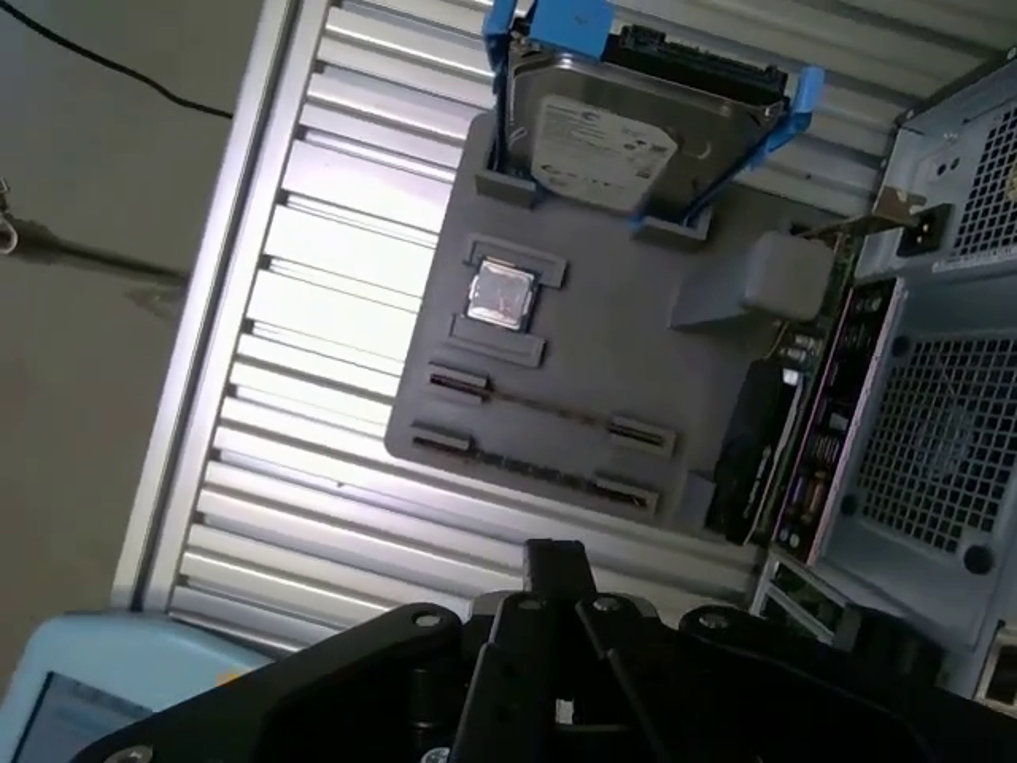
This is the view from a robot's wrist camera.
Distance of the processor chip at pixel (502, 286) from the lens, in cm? approximately 35.3 centimeters
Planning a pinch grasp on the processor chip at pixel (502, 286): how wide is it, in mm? approximately 36 millimeters
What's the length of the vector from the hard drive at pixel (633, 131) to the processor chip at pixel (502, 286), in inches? approximately 4.8 inches
